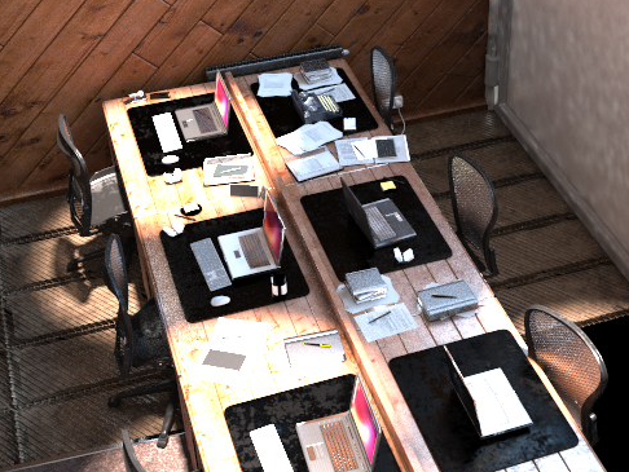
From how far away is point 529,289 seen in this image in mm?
7400

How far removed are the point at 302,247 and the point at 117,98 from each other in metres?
2.12

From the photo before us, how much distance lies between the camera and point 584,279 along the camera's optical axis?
744 centimetres

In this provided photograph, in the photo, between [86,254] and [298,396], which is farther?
[86,254]

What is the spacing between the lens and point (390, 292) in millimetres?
6334

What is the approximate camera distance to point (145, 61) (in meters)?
8.04

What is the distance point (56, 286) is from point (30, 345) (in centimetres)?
55

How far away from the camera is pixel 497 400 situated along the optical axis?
5.61 meters

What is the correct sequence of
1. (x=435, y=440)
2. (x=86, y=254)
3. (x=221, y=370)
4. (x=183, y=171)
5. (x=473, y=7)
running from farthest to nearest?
(x=473, y=7)
(x=86, y=254)
(x=183, y=171)
(x=221, y=370)
(x=435, y=440)

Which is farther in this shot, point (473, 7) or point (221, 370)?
point (473, 7)

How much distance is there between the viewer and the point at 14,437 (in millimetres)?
6680

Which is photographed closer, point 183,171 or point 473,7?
point 183,171

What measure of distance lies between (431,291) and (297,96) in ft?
6.83

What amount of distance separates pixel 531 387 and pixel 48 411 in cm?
282

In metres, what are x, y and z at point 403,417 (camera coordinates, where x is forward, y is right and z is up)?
(5.63, 0.43, -0.88)

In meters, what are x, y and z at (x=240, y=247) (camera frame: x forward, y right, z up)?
(6.62, -0.42, -0.06)

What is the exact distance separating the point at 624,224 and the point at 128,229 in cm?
321

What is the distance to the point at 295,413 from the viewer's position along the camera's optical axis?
5689mm

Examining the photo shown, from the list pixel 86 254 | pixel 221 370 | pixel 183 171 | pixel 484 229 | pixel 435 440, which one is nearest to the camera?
pixel 435 440

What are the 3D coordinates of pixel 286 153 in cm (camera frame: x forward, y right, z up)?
(742, -18, 53)

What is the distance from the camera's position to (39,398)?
22.6ft

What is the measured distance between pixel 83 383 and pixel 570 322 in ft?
9.75

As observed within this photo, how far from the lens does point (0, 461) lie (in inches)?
258
